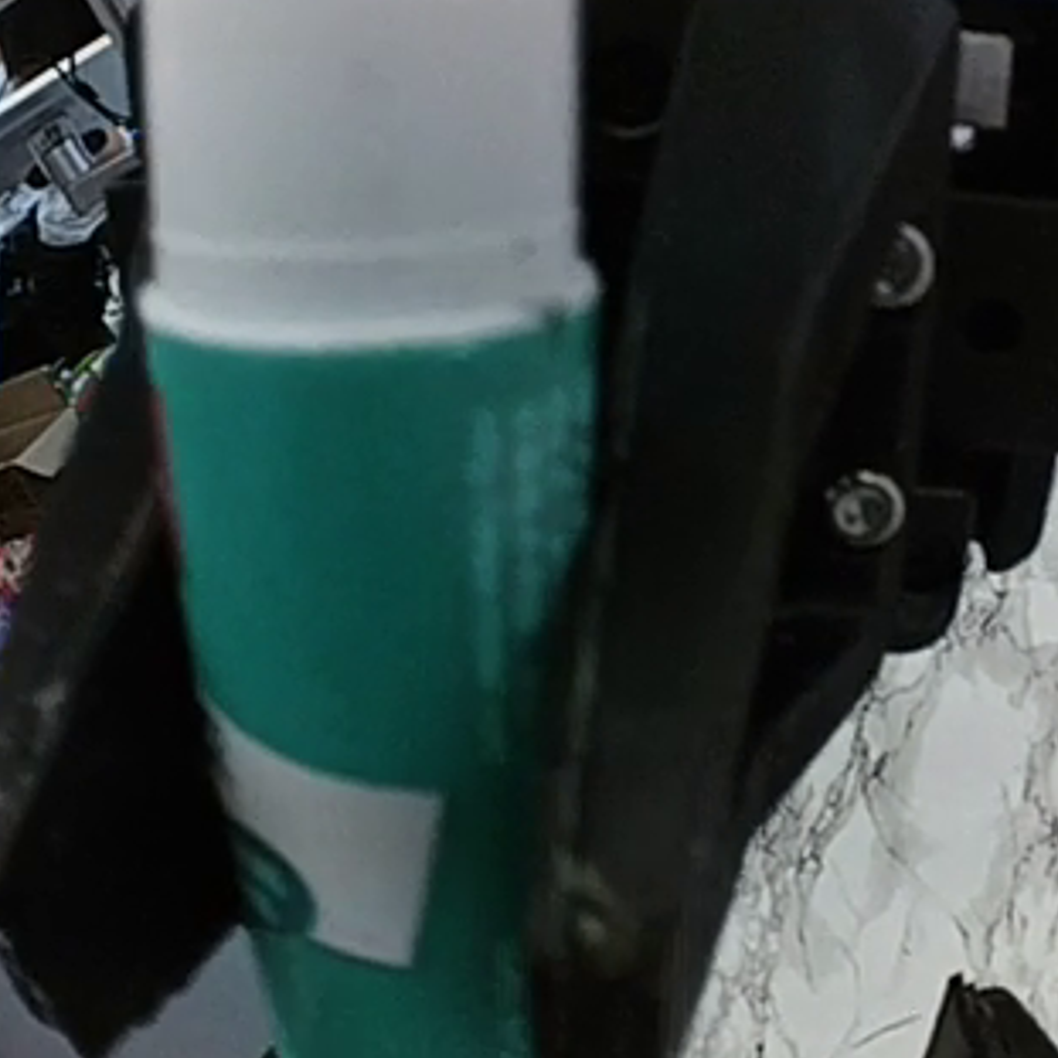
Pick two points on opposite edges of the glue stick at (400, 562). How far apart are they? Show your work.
Physical span ≈ 1.7 cm
Opposite edges: (186, 571), (573, 555)
Apparent span = sqrt((573 - 186)^2 + (571 - 555)^2) = 387 px
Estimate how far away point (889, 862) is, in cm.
47.5
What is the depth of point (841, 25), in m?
0.082
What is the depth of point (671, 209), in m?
0.066
